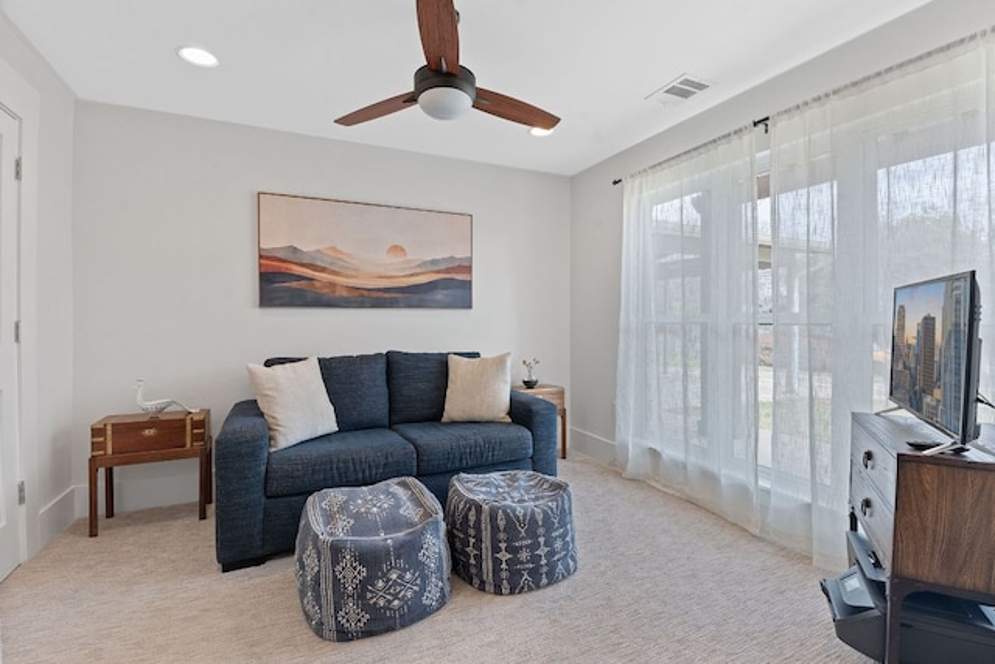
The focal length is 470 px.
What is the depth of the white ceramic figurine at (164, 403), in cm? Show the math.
Edge pixels: (137, 379), (196, 412)
Actual size ~ 40.0 cm
Apparent size = sqrt((196 - 137)**2 + (412 - 379)**2) = 68 px
Distance = focal length * actual size / apparent size = 470 * 40.0 / 68 = 276.5 cm
